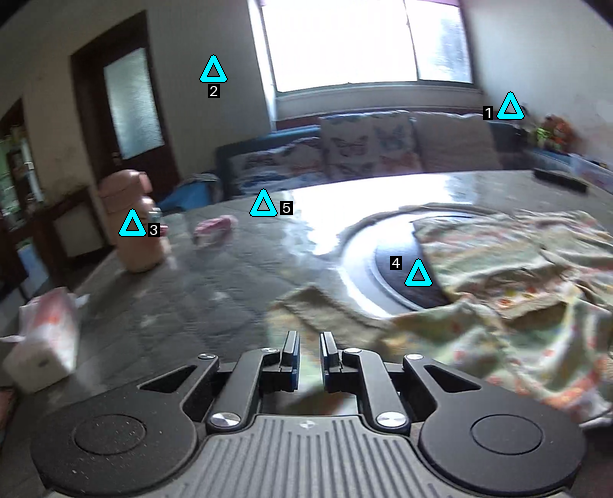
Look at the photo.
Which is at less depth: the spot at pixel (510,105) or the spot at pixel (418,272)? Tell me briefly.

The spot at pixel (418,272).

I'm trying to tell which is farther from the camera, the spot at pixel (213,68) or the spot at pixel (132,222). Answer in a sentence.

The spot at pixel (213,68) is further.

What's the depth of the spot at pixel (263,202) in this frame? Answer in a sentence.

It's about 56 cm away.

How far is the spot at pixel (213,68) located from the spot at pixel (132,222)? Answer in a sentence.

That's roughly 184 cm.

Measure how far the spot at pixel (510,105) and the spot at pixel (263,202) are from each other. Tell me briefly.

Best guess: 257 cm.

